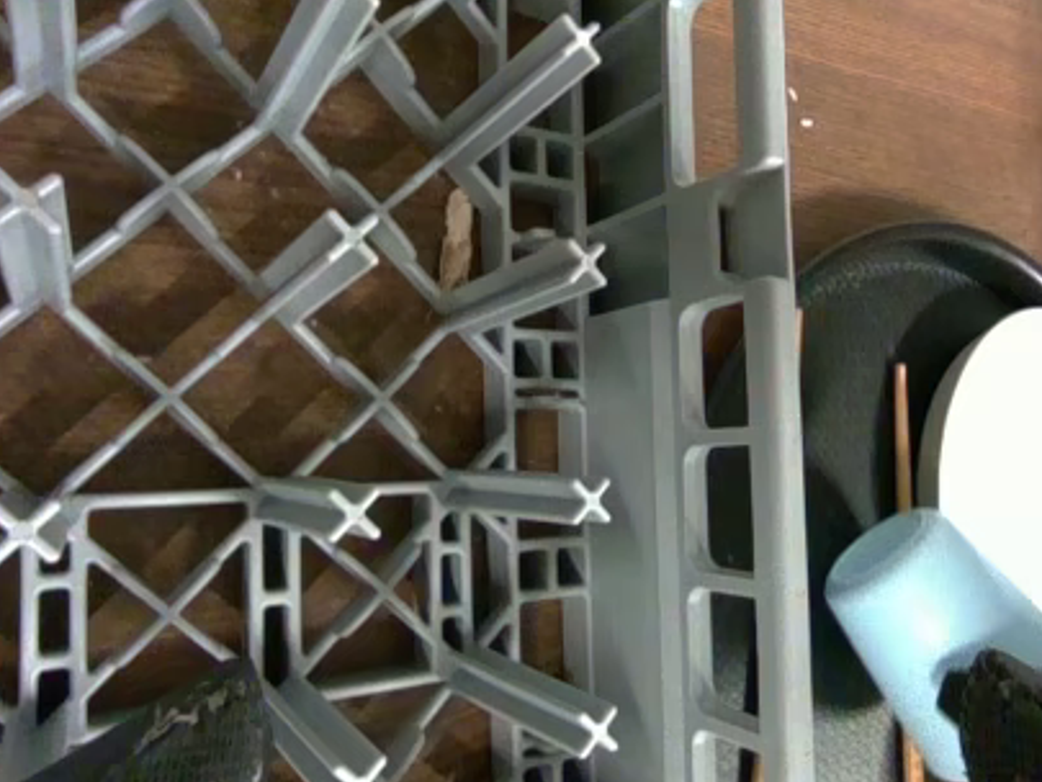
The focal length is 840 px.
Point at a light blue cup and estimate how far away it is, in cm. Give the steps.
Location: (924, 605)
Edges: (880, 688), (1003, 578)
Size in the image = sqrt((1003 - 880)^2 + (688 - 578)^2) = 165 px
Real size: about 6.3 cm
Depth = focal length * real size / size in the image = 840 * 6.3 / 165 = 32.1 cm
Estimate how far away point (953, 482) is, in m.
0.403
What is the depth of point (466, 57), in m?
0.278
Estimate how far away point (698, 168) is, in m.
0.335
